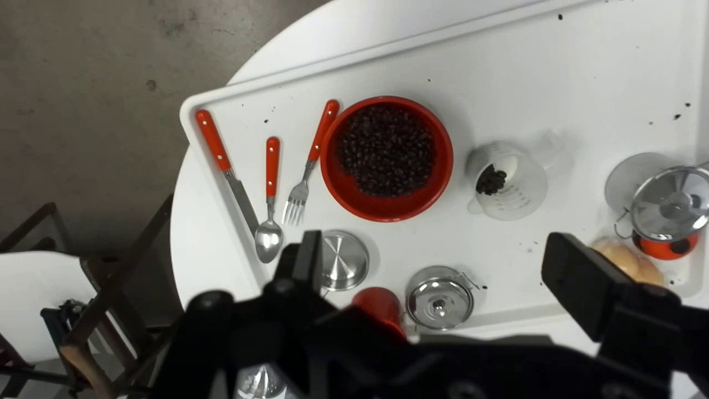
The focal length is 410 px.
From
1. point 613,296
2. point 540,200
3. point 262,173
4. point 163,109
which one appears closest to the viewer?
point 613,296

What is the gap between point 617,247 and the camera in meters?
0.53

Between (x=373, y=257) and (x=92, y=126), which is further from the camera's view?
(x=92, y=126)

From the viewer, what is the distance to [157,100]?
4.348ft

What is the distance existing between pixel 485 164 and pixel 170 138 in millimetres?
1189

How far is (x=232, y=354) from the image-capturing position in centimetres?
9.8

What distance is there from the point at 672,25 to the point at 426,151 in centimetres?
30.1

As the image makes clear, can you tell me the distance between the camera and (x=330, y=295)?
0.65 meters

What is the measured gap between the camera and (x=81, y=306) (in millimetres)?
1074

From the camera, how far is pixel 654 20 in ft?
1.49

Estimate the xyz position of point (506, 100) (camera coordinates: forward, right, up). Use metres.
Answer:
(0.504, 0.189, 0.123)

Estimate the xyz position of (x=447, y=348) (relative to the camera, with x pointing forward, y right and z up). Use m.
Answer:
(0.094, 0.022, -0.035)

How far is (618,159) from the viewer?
0.52 m

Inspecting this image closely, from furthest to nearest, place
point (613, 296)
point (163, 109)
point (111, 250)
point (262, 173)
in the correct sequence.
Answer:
point (111, 250) → point (163, 109) → point (262, 173) → point (613, 296)

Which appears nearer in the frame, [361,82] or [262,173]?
[361,82]

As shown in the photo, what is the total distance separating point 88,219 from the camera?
1.53m

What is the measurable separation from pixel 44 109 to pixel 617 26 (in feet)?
5.31

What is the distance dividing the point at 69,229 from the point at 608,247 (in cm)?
175.5

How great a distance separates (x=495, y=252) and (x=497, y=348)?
0.52 metres

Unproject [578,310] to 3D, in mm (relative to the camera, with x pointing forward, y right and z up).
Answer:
(135, 75, -37)

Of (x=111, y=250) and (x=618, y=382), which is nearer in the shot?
(x=618, y=382)

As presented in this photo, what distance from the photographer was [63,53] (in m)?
1.28

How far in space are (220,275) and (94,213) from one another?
1149mm
